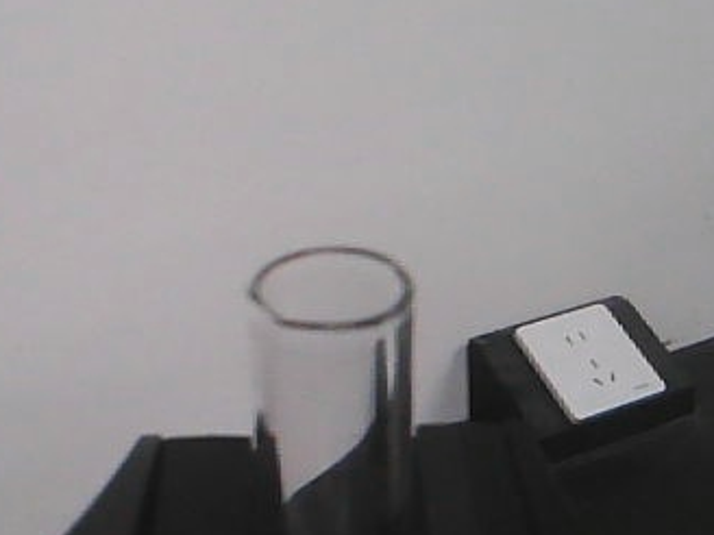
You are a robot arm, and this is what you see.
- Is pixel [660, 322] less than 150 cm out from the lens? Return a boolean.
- true
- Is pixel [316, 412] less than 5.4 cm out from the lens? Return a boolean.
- false
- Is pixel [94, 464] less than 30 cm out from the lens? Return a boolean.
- false
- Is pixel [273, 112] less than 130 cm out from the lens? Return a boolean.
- true
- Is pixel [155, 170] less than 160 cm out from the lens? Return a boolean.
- true
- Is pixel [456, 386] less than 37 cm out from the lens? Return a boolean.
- false
